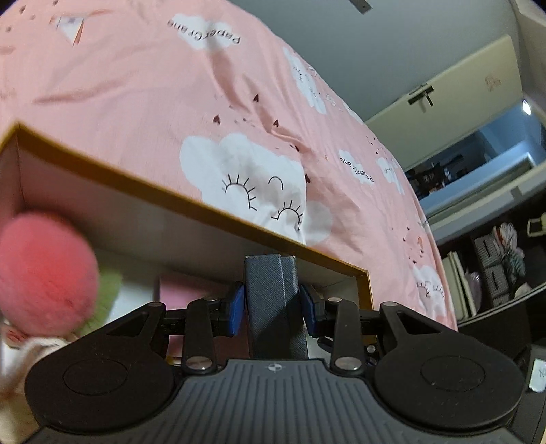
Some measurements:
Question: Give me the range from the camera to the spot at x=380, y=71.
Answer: About 152.3 centimetres.

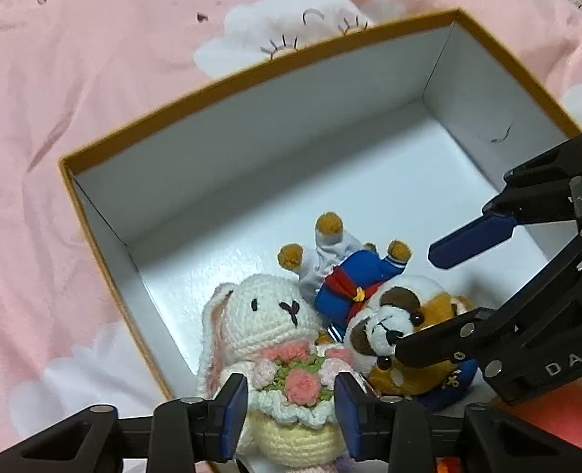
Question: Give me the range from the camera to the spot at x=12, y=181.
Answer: About 29.5 centimetres.

